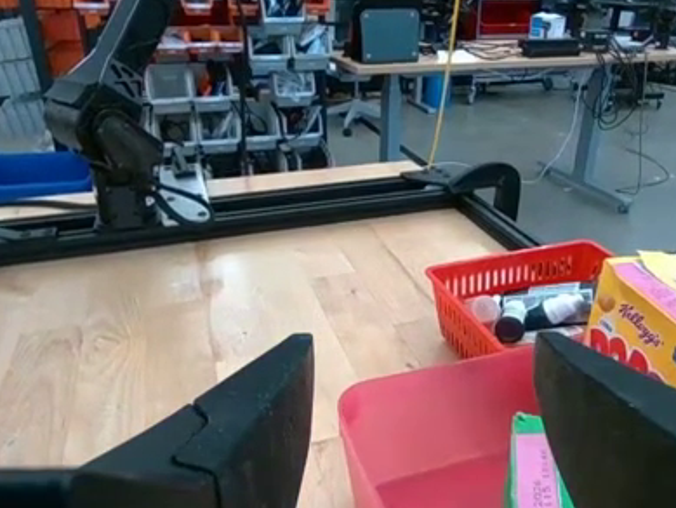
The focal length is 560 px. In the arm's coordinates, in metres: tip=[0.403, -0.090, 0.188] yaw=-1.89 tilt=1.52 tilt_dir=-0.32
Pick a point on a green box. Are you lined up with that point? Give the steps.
Green box: pixel (543, 500)
Where the gripper would land if it went straight down: below the picture
Gap right in the picture ≈ 0.039 m
Gap up in the picture ≈ 0.028 m
Picture right, in the arm's axes = (cos(yaw), sin(yaw)) = (cos(-1.89), sin(-1.89)) = (-0.314, -0.949)
Picture up, in the arm's axes = (-sin(yaw), cos(yaw)) = (0.949, -0.314)
Move = gap right × picture right + gap up × picture up = 0.039 × (-0.314, -0.949) + 0.028 × (0.949, -0.314) = (0.014, -0.046) m
New position = tip + move = (0.403, -0.090) + (0.014, -0.046) = (0.417, -0.136) m
Distance to move = √(0.014² + (-0.046)²) = 0.048 m
Lined up (within 0.02 m)? 0.048 ≥ 0.02, so no
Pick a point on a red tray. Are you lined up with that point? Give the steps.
Red tray: pixel (530, 307)
Where the gripper would land if it went straight down: below the picture
Gap right in the picture ≈ 0.102 m
Gap up in the picture ≈ 0.254 m
Picture right, in the arm's axes = (cos(yaw), sin(yaw)) = (cos(-1.89), sin(-1.89)) = (-0.314, -0.949)
Picture up, in the arm's axes = (-sin(yaw), cos(yaw)) = (0.949, -0.314)
Move = gap right × picture right + gap up × picture up = 0.102 × (-0.314, -0.949) + 0.254 × (0.949, -0.314) = (0.209, -0.177) m
New position = tip + move = (0.403, -0.090) + (0.209, -0.177) = (0.612, -0.267) m
Distance to move = √(0.209² + (-0.177)²) = 0.274 m
Lined up (within 0.02 m)? 0.274 ≥ 0.02, so no
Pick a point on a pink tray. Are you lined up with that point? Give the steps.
Pink tray: pixel (407, 421)
Where the gripper would land if it went straight down: below the picture
Gap right in the picture ≈ 0.010 m
Gap up in the picture ≈ 0.148 m
Picture right, in the arm's axes = (cos(yaw), sin(yaw)) = (cos(-1.89), sin(-1.89)) = (-0.314, -0.949)
Picture up, in the arm's axes = (-sin(yaw), cos(yaw)) = (0.949, -0.314)
Move = gap right × picture right + gap up × picture up = 0.010 × (-0.314, -0.949) + 0.148 × (0.949, -0.314) = (0.137, -0.056) m
New position = tip + move = (0.403, -0.090) + (0.137, -0.056) = (0.540, -0.146) m
Distance to move = √(0.137² + (-0.056)²) = 0.148 m
Lined up (within 0.02 m)? 0.148 ≥ 0.02, so no
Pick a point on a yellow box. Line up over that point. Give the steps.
Yellow box: pixel (662, 329)
Where the gripper would land if it went straight down: below the picture
Gap right in the picture ≈ 0.120 m
Gap up in the picture ≈ 0.123 m
Picture right, in the arm's axes = (cos(yaw), sin(yaw)) = (cos(-1.89), sin(-1.89)) = (-0.314, -0.949)
Picture up, in the arm's axes = (-sin(yaw), cos(yaw)) = (0.949, -0.314)
Move = gap right × picture right + gap up × picture up = 0.120 × (-0.314, -0.949) + 0.123 × (0.949, -0.314) = (0.079, -0.153) m
New position = tip + move = (0.403, -0.090) + (0.079, -0.153) = (0.482, -0.243) m
Distance to move = √(0.079² + (-0.153)²) = 0.172 m
Lined up to begin with (within 0.02 m)? 0.172 ≥ 0.02, so no
